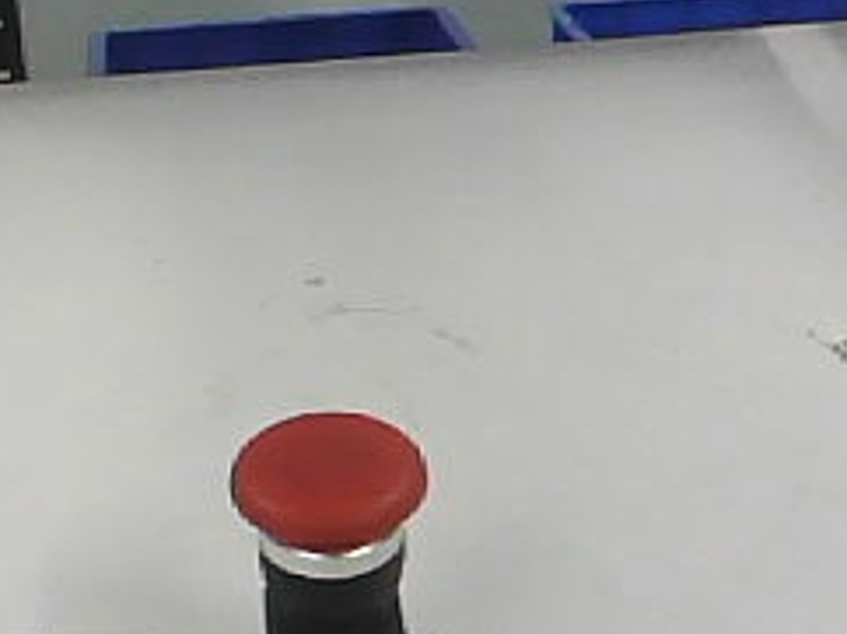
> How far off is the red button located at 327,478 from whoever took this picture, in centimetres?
Depth: 32.7 centimetres.
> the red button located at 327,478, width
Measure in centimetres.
Maybe 3.6 centimetres.
